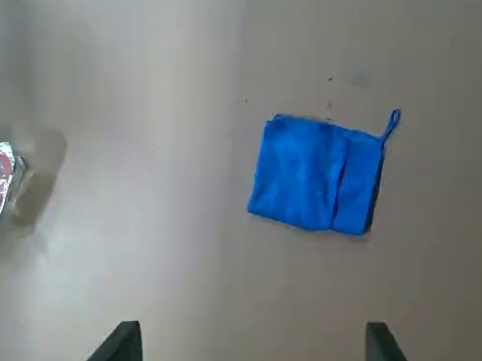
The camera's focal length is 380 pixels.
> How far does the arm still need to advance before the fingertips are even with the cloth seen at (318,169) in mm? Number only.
383
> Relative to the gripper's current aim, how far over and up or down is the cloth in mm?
65 to the right, then 44 up
